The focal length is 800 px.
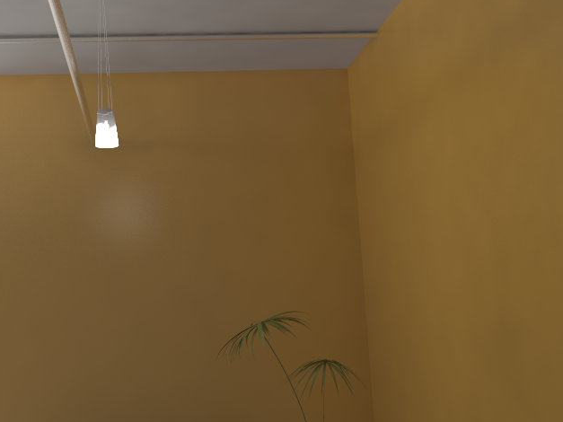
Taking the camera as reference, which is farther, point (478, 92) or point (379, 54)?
point (379, 54)

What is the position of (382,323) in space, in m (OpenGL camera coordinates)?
(0.96, -1.08, -7.70)

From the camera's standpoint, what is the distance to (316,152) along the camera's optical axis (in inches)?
330

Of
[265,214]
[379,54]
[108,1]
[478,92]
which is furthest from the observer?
[265,214]

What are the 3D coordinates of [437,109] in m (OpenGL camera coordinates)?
(1.18, 0.76, -6.09)

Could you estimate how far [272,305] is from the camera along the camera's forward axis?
8.08 meters

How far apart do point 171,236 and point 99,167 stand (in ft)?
3.33

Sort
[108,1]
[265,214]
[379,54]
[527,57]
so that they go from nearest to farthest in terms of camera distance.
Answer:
[527,57] → [108,1] → [379,54] → [265,214]

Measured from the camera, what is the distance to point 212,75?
27.2 feet

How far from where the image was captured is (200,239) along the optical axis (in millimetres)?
8047

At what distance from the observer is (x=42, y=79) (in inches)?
315

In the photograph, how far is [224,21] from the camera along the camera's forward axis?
694cm

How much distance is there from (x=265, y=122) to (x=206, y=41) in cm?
123

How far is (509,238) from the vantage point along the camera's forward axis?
5.01m

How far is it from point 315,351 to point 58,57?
385 cm

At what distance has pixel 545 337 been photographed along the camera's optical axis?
15.1 ft

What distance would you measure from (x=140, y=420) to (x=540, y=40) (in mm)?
5190

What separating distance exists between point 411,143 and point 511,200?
182 centimetres

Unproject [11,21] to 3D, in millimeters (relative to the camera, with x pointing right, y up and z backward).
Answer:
(-2257, 1587, -6569)

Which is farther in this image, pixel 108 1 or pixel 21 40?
pixel 21 40

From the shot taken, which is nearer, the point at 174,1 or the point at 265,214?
the point at 174,1

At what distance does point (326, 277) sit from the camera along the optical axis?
27.0ft

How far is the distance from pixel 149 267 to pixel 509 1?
4.45 m
